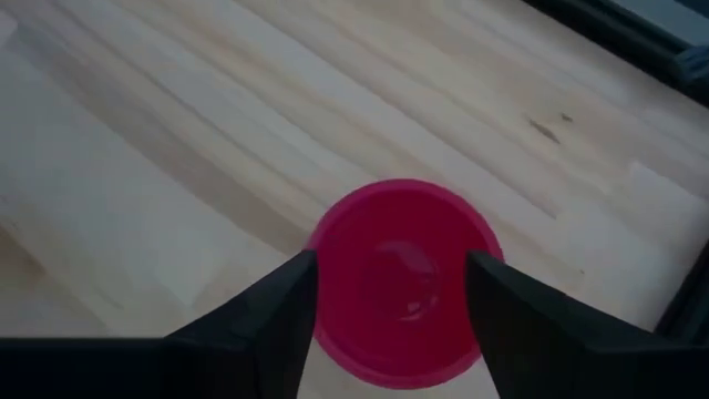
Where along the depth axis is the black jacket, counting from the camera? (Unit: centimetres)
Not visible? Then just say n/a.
n/a

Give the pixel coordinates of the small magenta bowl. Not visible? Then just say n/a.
399,278

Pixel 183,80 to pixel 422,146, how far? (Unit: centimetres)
19.5 cm

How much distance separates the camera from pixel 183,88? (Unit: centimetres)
28.3 cm

